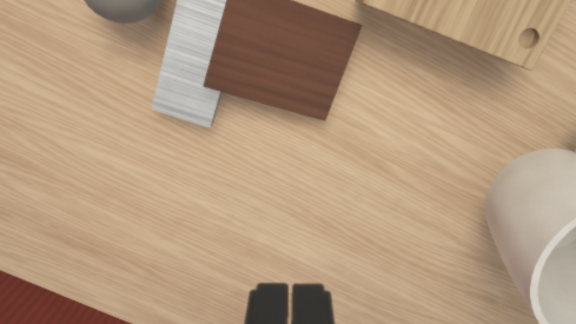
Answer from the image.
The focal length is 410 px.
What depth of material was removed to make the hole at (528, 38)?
about 0.5cm
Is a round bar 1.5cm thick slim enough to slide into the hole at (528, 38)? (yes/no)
no
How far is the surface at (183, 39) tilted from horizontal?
about 0°
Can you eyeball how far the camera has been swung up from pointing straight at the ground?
about 24°
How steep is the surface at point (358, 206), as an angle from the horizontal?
about 0°
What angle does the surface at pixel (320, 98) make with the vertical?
about 81°
